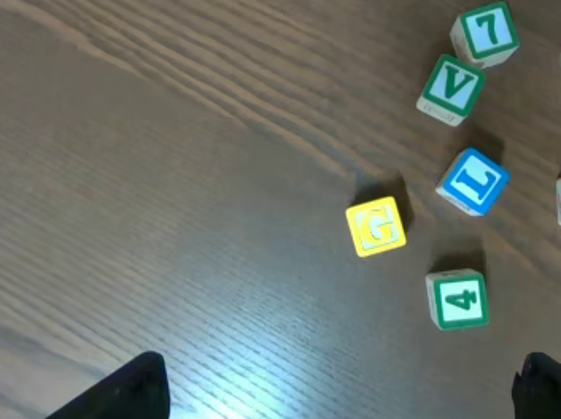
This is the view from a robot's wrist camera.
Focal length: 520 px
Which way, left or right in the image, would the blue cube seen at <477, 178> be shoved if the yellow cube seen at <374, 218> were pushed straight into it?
right
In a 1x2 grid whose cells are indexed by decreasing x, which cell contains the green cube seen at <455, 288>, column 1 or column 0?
column 0
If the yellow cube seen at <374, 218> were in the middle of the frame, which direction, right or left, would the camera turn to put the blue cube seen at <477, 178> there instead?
right
